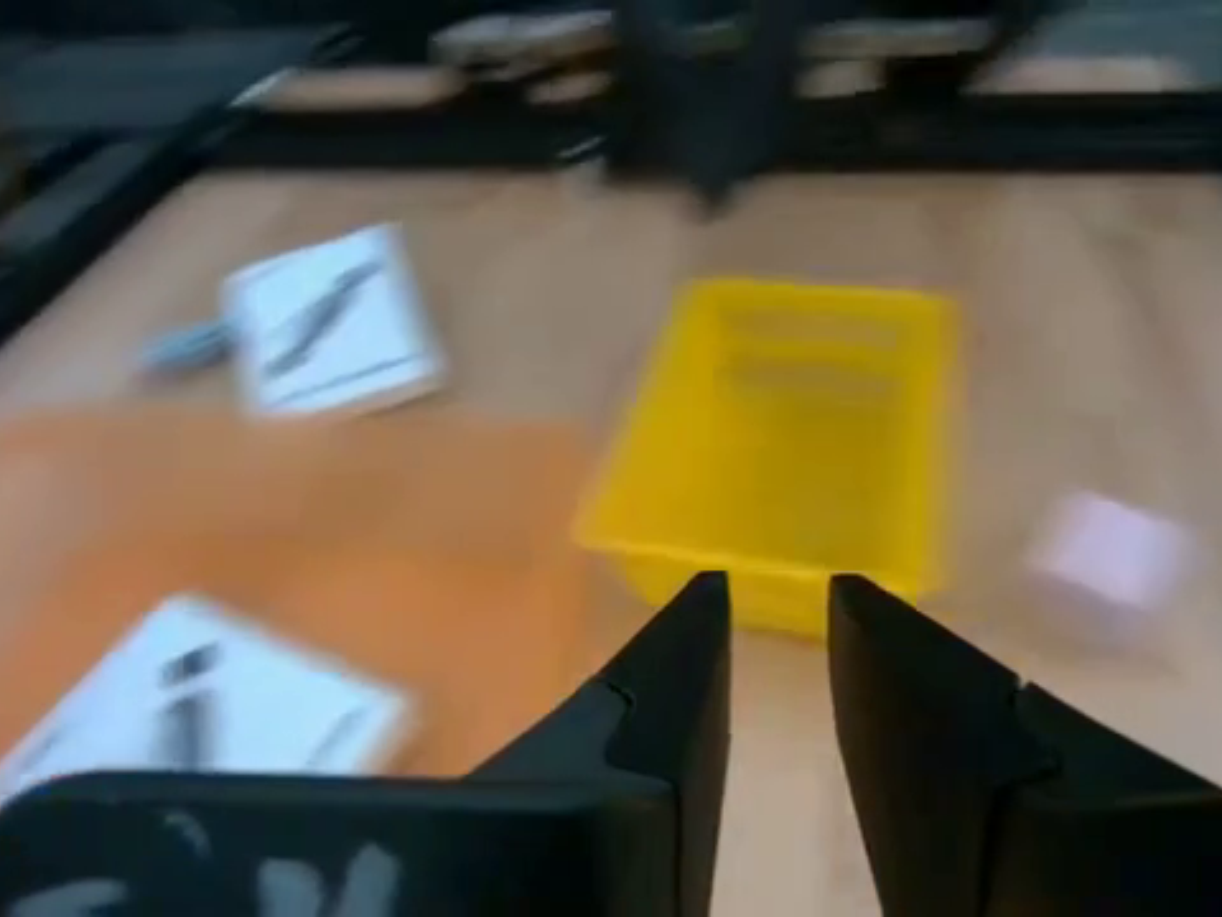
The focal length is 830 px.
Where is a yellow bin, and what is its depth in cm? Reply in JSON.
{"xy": [777, 467], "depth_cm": 36.2}
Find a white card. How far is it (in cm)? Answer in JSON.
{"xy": [204, 699], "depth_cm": 28.2}
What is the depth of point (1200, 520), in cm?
32.6
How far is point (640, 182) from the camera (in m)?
0.550
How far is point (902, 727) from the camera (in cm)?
7.5
